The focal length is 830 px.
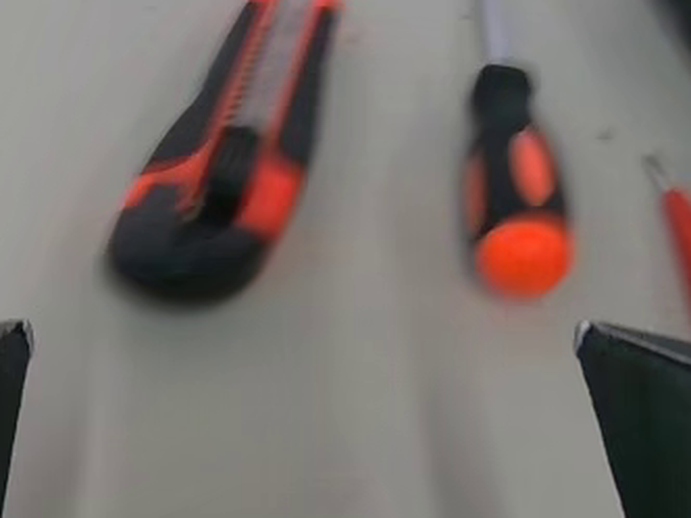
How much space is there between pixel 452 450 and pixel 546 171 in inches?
3.35

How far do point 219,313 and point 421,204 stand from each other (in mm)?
66

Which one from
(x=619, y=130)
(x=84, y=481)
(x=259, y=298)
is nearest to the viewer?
(x=84, y=481)

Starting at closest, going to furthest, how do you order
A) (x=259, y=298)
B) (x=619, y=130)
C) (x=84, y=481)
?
(x=84, y=481) → (x=259, y=298) → (x=619, y=130)

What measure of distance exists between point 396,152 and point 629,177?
0.220ft

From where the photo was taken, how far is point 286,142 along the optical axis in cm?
20.7

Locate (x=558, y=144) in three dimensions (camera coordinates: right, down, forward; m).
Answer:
(0.060, -0.033, 0.248)

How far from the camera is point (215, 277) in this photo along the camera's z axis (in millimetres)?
184

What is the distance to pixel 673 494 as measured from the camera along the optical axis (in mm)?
85

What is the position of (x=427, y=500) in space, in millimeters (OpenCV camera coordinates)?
(16, 47, 161)

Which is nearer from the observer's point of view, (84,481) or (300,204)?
(84,481)

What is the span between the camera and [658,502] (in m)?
0.088

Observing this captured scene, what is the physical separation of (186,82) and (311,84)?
0.035 meters

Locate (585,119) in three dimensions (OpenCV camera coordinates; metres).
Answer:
(0.071, -0.041, 0.258)

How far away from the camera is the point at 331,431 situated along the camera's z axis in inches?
6.58

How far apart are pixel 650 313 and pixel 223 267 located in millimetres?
104

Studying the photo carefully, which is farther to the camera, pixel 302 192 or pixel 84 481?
pixel 302 192

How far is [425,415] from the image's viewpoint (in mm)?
175

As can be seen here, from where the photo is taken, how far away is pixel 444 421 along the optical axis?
175mm

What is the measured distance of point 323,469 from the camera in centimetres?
16.1

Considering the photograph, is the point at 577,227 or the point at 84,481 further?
the point at 577,227

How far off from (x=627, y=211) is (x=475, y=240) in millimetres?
49

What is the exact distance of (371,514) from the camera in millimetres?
156
